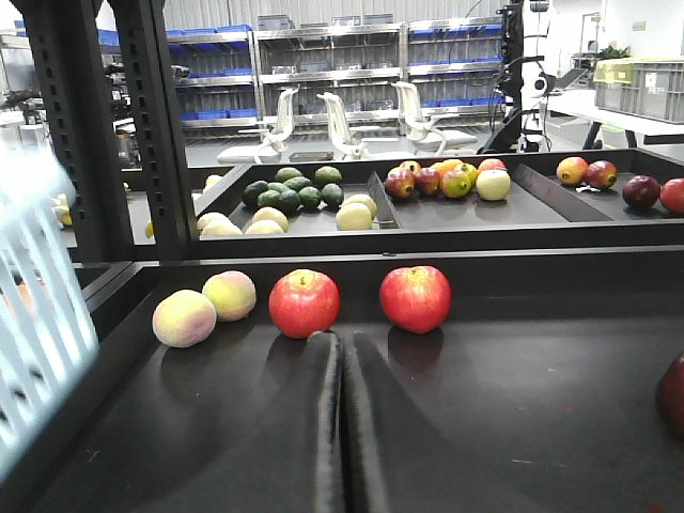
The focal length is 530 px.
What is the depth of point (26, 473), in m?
0.496
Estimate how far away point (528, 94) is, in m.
2.175
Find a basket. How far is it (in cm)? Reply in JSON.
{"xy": [48, 347], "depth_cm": 35.7}
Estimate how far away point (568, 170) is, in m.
1.413
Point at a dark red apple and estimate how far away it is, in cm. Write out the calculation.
Pixel: (639, 191)
Endpoints: (641, 175), (641, 207)
Apparent size = 207 - 175 = 32 px
True size: about 7.1 cm
Depth = focal length * true size / apparent size = 530 * 7.1 / 32 = 117.6 cm
